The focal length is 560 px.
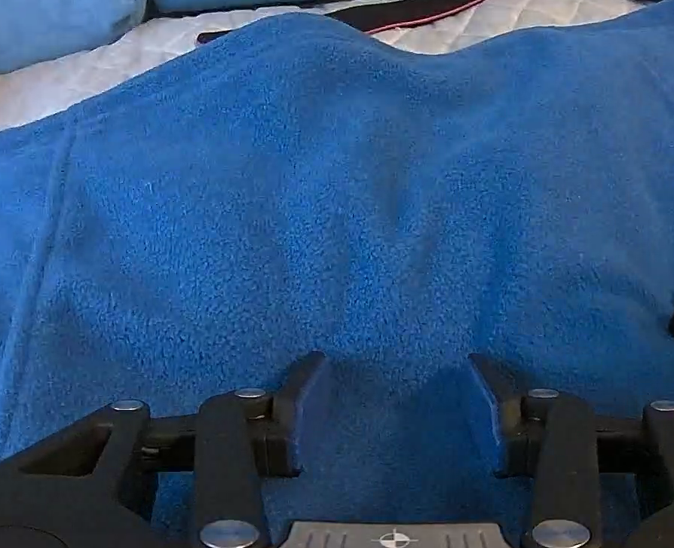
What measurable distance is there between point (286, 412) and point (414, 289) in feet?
0.210

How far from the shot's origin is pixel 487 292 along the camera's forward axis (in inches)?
6.00

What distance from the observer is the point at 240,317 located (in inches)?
6.05

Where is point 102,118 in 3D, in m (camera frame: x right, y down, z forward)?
(-0.098, -0.063, 0.213)

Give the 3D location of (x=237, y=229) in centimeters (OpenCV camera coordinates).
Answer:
(-3.1, -1.3, 17.1)

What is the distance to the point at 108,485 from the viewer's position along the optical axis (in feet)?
0.235

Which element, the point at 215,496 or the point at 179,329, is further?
the point at 179,329

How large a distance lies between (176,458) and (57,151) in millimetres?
161

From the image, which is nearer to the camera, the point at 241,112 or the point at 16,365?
the point at 16,365

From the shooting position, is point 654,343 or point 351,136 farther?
point 351,136

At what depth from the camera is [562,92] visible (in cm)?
18.9

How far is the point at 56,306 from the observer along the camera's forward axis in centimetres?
15.6

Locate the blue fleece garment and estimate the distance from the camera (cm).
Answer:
(360, 185), 17.4 cm

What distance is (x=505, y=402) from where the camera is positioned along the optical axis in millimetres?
100

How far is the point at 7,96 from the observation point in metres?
0.434

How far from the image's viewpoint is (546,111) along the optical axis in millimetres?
183

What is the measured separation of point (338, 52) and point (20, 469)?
18.7 centimetres

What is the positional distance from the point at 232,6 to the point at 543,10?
1.003ft
